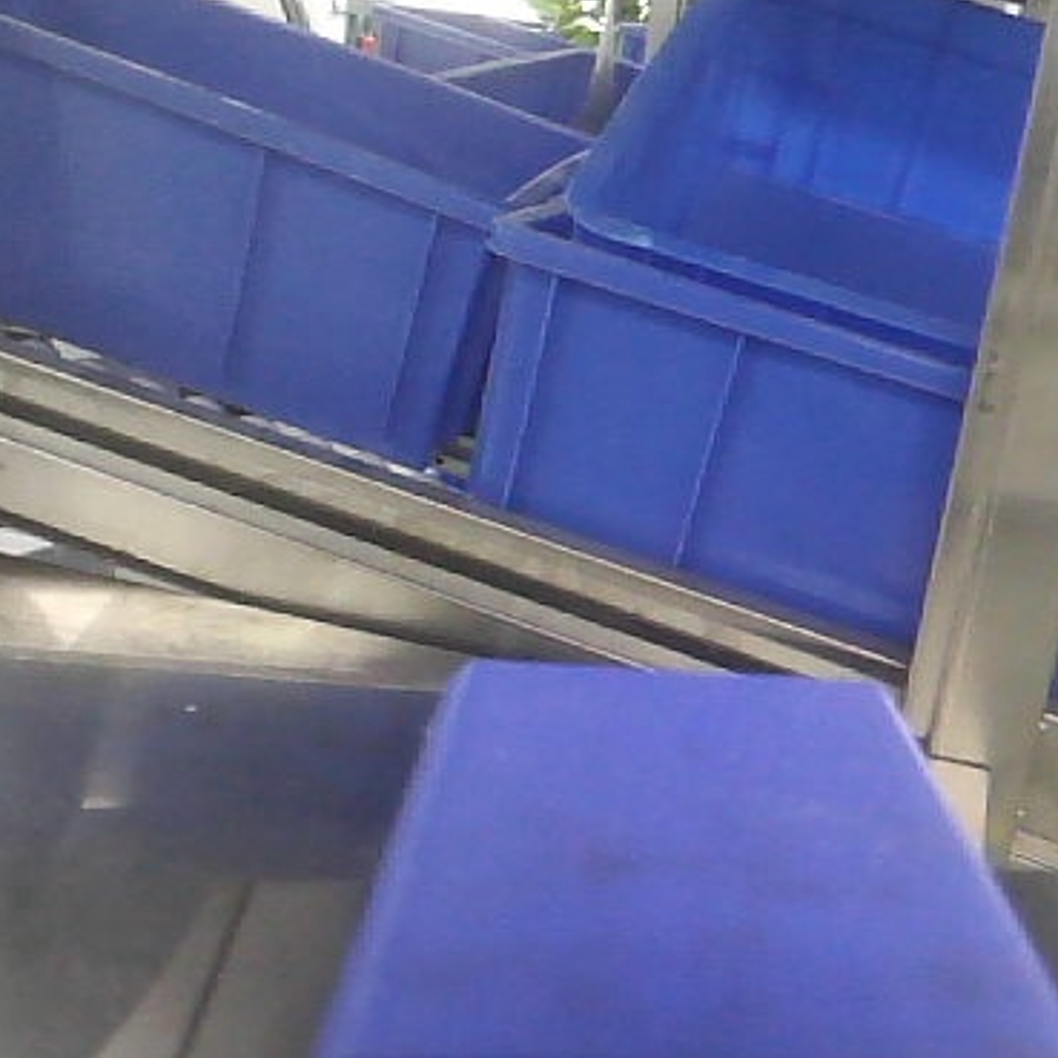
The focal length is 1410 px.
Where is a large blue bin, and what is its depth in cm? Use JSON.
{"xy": [698, 1036], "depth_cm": 7.5}
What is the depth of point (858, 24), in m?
0.967
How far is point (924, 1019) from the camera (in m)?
0.076
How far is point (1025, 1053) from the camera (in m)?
0.074
